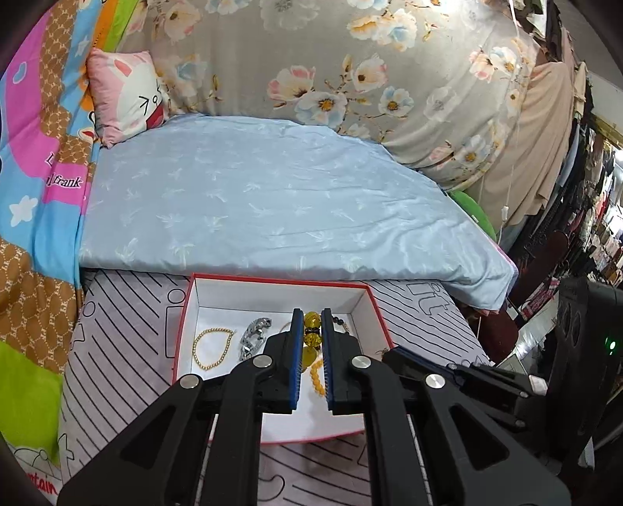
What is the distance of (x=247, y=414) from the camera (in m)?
0.053

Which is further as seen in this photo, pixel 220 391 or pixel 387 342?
pixel 387 342

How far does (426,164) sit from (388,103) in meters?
0.378

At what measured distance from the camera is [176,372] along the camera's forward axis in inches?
6.55

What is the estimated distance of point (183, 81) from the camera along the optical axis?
0.666 metres

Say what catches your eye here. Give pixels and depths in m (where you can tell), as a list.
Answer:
- yellow bead bracelet (311, 320)
- red box (280, 278)
- gold bead bracelet (212, 346)
- pink pillow (124, 93)
- folded light blue quilt (272, 202): 0.464 m

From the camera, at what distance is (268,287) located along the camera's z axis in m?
0.286

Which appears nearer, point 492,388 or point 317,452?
point 492,388

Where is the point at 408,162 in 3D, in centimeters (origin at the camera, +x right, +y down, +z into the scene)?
(49.5, -46.1, 109.4)

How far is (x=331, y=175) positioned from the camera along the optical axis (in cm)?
67.7

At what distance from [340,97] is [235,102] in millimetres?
444

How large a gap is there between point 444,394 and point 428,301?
1.351 feet

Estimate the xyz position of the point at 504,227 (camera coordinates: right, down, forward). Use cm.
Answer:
(114.1, -15.1, 107.6)

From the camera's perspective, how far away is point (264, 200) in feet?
1.512

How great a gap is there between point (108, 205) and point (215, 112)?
711mm

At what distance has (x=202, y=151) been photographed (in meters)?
0.568

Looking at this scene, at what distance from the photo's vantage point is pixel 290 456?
7.08 inches

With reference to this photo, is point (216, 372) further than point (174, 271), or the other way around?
point (174, 271)
